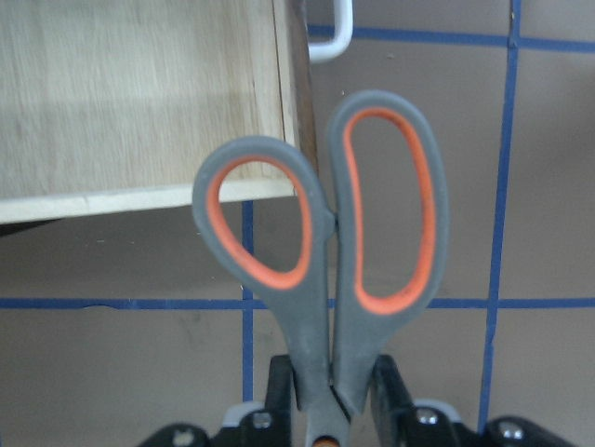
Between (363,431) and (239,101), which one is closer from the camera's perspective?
(239,101)

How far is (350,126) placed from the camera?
14.0cm

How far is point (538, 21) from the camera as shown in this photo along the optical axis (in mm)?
386

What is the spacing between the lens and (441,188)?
310 mm

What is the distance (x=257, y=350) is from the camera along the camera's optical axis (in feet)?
1.355

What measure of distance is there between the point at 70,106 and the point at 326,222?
0.198m

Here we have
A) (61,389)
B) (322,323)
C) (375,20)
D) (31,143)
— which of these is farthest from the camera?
(61,389)

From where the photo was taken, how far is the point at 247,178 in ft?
0.893

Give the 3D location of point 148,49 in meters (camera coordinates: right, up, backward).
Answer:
(-0.091, 0.106, -0.260)

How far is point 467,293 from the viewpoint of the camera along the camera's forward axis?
41.9 centimetres

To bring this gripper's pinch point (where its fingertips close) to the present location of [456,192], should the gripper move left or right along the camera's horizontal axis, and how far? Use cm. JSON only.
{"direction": "right", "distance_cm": 13.6}

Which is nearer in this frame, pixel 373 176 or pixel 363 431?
pixel 373 176

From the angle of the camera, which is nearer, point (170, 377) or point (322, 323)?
point (322, 323)

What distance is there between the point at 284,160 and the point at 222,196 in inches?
4.08

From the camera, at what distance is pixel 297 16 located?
0.214 meters

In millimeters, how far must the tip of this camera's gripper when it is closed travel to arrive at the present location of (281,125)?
149

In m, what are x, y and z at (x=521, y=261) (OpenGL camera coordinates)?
(0.216, -0.035, -0.418)

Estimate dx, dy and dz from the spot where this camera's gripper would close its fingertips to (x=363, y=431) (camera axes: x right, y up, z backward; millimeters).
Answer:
(53, -150, -273)

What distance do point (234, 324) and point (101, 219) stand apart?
0.504ft

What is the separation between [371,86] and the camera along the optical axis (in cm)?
38.4

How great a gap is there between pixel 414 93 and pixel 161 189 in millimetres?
256

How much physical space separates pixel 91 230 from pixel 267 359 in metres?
0.201

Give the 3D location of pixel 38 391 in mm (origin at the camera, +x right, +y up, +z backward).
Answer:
(-244, -156, -404)

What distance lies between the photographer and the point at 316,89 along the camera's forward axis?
1.252ft

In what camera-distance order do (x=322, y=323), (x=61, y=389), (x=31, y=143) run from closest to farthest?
1. (x=322, y=323)
2. (x=31, y=143)
3. (x=61, y=389)

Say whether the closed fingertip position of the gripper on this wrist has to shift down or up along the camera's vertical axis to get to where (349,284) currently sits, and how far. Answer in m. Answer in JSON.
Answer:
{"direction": "up", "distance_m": 0.038}

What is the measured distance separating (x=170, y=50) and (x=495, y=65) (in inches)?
11.34
